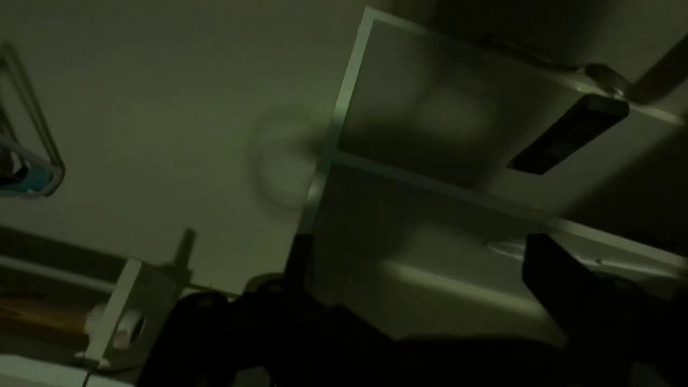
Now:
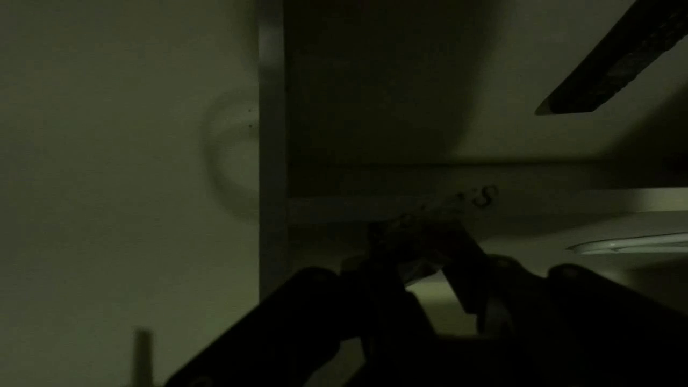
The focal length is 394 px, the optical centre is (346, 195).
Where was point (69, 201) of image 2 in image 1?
[173, 127]
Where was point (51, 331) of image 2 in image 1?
[135, 210]
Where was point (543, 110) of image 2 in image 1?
[510, 165]
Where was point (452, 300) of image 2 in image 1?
[413, 281]
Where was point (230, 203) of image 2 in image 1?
[279, 163]
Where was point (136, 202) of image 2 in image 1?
[216, 142]
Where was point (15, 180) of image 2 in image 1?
[144, 102]
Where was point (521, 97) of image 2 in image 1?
[496, 150]
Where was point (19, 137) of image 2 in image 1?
[157, 75]
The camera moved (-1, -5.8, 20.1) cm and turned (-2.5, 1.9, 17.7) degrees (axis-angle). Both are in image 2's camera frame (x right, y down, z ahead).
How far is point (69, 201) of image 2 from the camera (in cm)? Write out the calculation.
Match in image 1: (173, 127)
Lens distortion: small
Corrected for the turn = (173, 127) rotated by (2.5, -1.9, -17.7) degrees = (141, 167)
Shift in x = 141 − 69 = 72 px
Pixels from centre = 141 − 346 = -205 px
Depth = (focal length × move right − pixels from centre × move ahead) ÷ shift = (394 × (-1) − (-205) × 20.1) ÷ 72 = (-394 − (-4120.5)) ÷ 72 = 3726.5 ÷ 72 = 51.8 cm
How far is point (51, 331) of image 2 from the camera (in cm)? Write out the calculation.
Match in image 1: (135, 210)
Lens distortion: small
Corrected for the turn = (135, 210) rotated by (2.5, -1.9, -17.7) degrees = (131, 260)
Shift in x = 131 − 51 = 80 px
Pixels from centre = 131 − 346 = -215 px
Depth = (focal length × move right − pixels from centre × move ahead) ÷ shift = (394 × (-1) − (-215) × 20.1) ÷ 80 = (-394 − (-4321.5)) ÷ 80 = 3927.5 ÷ 80 = 49.1 cm
